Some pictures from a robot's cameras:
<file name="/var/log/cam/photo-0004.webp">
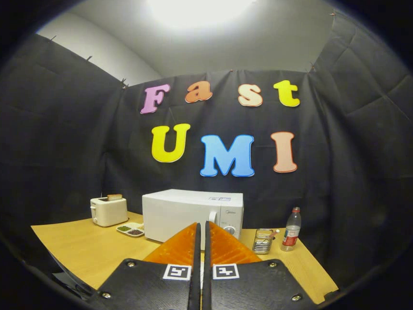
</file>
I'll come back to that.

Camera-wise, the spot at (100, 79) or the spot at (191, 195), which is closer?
spot at (191, 195)
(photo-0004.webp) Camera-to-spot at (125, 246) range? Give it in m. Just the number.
0.473
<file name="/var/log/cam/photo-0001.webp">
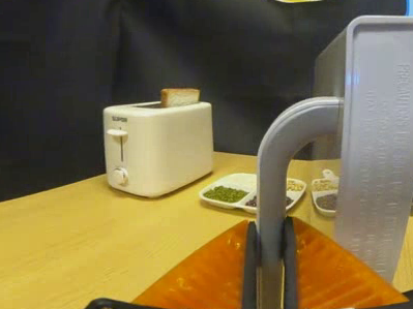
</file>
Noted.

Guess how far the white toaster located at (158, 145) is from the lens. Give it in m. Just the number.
0.544
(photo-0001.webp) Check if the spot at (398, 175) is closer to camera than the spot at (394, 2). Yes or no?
Yes
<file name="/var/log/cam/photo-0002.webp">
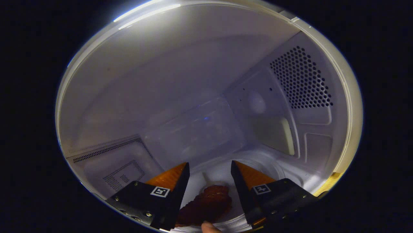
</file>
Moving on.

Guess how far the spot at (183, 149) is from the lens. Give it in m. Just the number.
0.288
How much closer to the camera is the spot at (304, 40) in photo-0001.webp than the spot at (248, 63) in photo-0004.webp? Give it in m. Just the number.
1.382
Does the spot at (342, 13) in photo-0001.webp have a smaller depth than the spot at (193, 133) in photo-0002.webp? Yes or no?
No
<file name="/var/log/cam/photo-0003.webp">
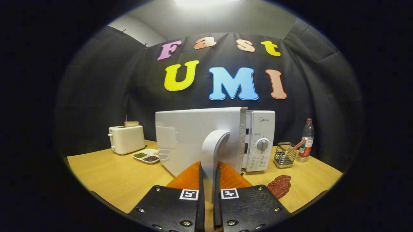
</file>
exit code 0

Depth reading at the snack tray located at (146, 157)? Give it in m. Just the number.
0.404
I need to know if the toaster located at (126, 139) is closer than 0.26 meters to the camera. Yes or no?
No
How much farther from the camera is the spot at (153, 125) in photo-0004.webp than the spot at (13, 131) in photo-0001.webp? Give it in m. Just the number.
0.331
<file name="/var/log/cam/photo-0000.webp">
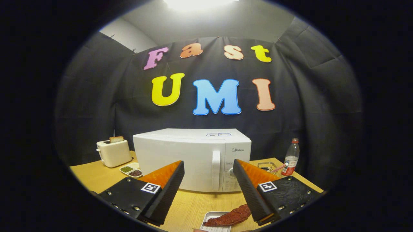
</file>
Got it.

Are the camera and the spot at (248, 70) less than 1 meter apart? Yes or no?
Yes
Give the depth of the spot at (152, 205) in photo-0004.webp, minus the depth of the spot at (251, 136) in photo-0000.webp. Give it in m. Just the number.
-0.126
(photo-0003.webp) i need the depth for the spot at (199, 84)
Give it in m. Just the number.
0.756
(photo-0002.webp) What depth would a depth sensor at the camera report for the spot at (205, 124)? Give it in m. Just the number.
0.292
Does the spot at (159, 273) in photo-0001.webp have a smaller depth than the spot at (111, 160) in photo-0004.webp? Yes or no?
Yes
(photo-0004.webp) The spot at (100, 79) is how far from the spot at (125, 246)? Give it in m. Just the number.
1.557
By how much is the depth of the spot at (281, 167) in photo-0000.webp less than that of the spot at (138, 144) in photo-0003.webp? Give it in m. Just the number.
0.266
